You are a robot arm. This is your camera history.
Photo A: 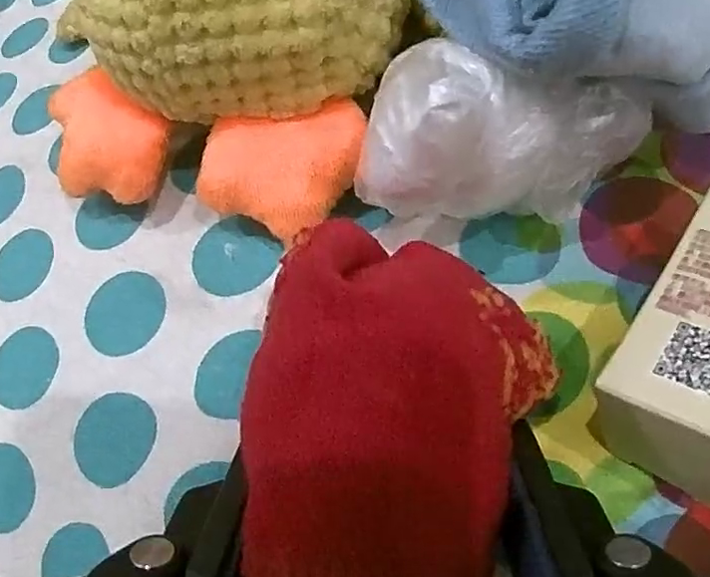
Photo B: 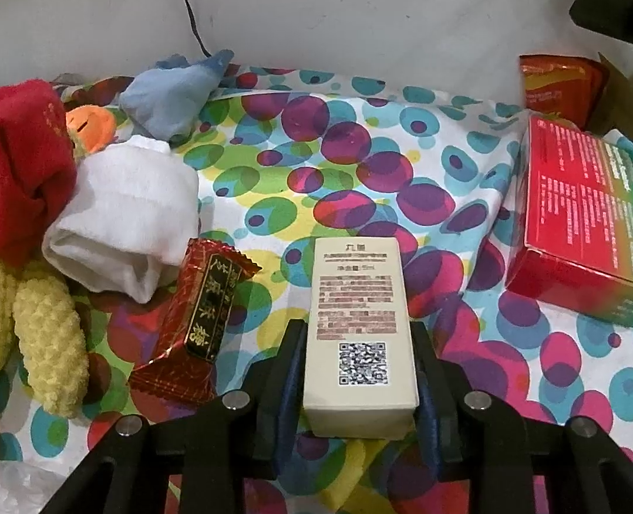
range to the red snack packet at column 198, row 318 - 4.6 inches
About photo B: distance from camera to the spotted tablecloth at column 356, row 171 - 7.4 inches
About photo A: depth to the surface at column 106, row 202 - 6.9 inches
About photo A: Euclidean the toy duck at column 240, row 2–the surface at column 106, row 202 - 3.3 inches
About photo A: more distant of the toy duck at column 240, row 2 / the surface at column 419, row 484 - The toy duck at column 240, row 2
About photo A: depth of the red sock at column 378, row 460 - 3.2 inches
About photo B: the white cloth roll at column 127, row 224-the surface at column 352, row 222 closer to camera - The white cloth roll at column 127, row 224
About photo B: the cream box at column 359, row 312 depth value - 4.1 inches
